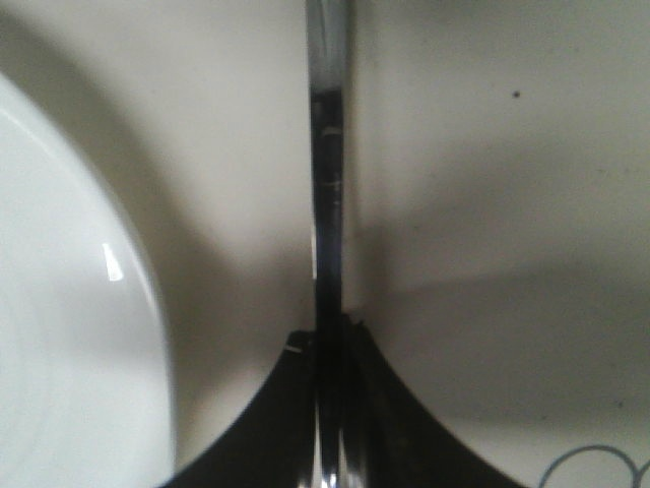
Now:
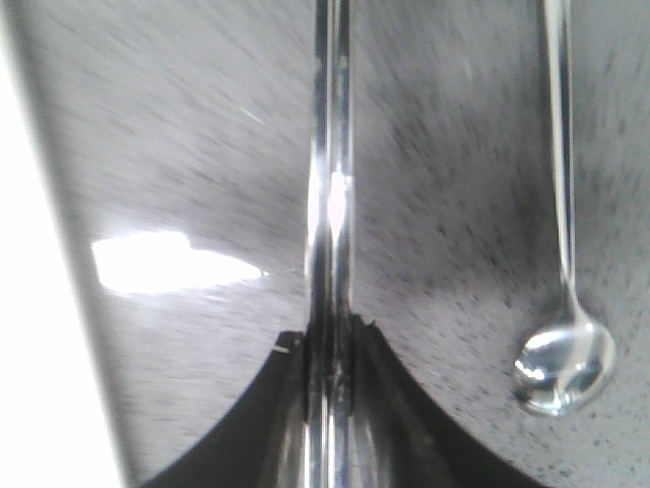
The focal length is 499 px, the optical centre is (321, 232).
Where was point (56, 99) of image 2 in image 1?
out of view
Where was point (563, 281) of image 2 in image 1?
out of view
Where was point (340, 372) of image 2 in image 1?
moved
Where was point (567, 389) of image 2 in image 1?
out of view
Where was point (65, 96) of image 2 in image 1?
out of view
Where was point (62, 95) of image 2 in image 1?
out of view
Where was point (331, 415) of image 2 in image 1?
moved
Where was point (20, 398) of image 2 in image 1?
out of view
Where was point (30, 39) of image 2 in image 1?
out of view
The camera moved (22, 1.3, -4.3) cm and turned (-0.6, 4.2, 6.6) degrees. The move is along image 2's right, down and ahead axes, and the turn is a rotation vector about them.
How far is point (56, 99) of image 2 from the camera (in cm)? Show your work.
Match in image 1: out of view, so can't triangulate
Depth ≈ 16.2 cm
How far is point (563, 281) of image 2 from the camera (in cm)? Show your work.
Match in image 1: out of view, so can't triangulate
Depth ≈ 18.0 cm
